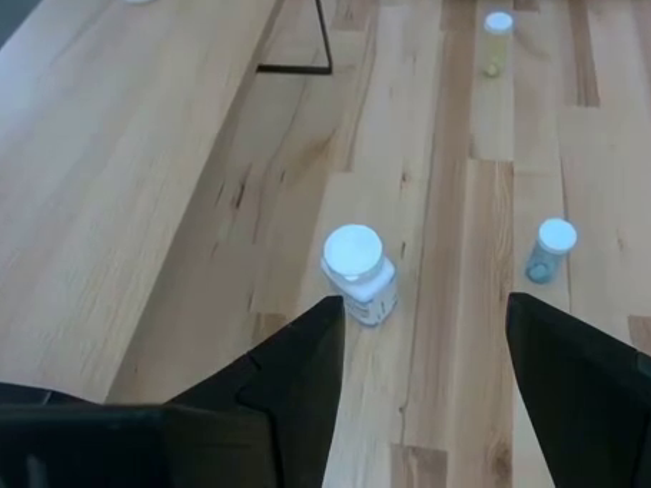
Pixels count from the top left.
the white bottle at <355, 271> horizontal offset from tool tip - Left by 2.8 cm.
estimated depth of the white bottle at <355, 271> - 30.1 cm.
